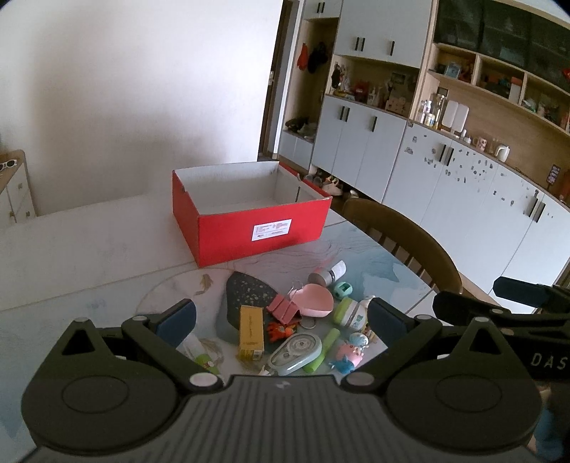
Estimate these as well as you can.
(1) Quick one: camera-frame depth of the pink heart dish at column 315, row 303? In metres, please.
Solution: 0.385
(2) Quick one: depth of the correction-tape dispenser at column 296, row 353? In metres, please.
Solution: 0.312
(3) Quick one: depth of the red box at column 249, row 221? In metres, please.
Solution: 0.436
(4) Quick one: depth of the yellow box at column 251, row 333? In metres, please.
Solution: 0.319
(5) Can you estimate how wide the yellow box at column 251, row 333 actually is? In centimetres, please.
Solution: 3.1
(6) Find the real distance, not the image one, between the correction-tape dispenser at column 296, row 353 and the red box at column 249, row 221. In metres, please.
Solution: 0.222
